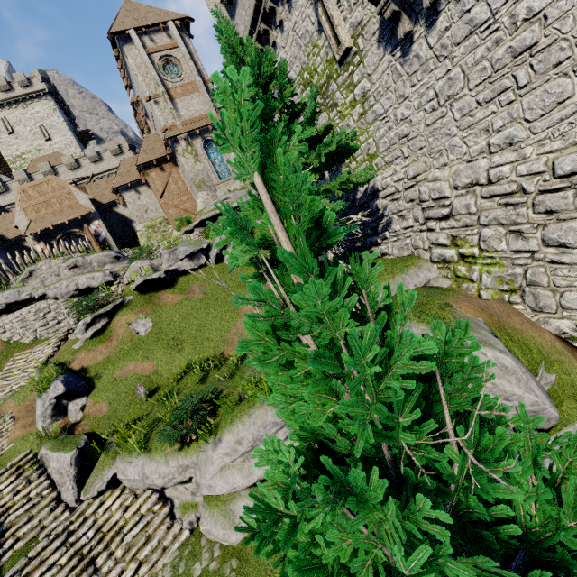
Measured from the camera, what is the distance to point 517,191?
6.80m

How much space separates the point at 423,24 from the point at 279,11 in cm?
688

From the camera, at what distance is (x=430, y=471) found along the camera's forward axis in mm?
1750

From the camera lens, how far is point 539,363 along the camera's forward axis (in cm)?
612

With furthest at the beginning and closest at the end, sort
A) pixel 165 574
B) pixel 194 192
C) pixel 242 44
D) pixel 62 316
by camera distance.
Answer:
pixel 194 192 > pixel 62 316 > pixel 242 44 > pixel 165 574

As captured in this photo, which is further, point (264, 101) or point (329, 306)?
point (264, 101)

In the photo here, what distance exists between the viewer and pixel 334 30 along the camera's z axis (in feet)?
31.1

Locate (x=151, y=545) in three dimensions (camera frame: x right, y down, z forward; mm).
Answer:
(-4047, 7577, 8492)

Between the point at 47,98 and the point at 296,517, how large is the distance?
63.9 m

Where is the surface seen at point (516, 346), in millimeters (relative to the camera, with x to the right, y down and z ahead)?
(4944, 1263, 6266)

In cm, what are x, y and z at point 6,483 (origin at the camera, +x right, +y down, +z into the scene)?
(-1043, 723, 1068)

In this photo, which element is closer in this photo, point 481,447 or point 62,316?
point 481,447

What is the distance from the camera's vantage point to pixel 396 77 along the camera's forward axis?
27.9 ft

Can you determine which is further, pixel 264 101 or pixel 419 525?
pixel 264 101

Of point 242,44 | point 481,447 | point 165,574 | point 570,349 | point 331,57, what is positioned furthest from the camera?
point 331,57

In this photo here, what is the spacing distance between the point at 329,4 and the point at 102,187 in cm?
3191

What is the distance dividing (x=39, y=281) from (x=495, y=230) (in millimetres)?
26483

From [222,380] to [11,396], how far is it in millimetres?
12164

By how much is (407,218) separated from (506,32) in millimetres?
4953

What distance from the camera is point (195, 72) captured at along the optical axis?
2552 centimetres

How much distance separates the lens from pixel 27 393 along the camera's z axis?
1391 cm

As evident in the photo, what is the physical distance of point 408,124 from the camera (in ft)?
29.1

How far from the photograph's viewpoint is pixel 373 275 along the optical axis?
1508 mm
